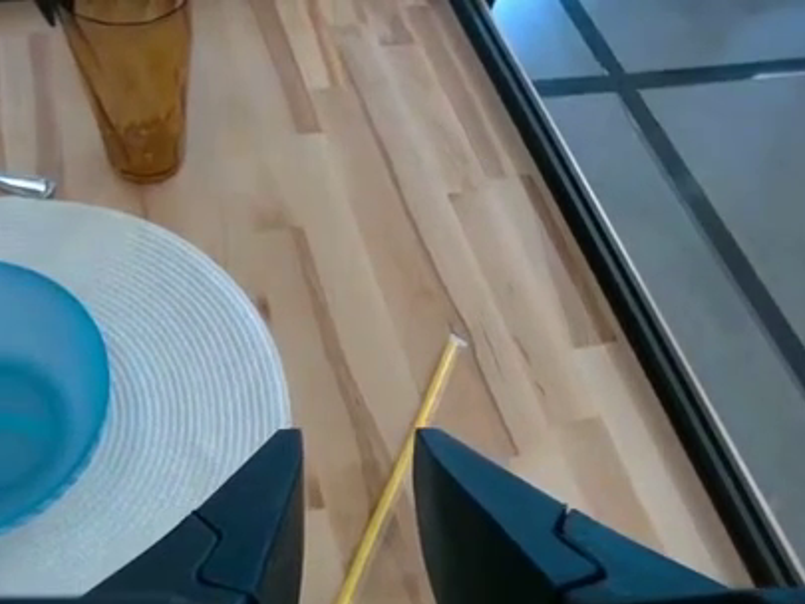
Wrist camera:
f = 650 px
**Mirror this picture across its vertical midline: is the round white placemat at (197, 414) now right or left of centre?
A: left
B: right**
B

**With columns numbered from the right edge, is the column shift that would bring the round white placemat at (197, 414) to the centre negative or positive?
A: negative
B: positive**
A

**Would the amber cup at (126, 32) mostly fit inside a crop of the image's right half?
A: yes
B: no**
B

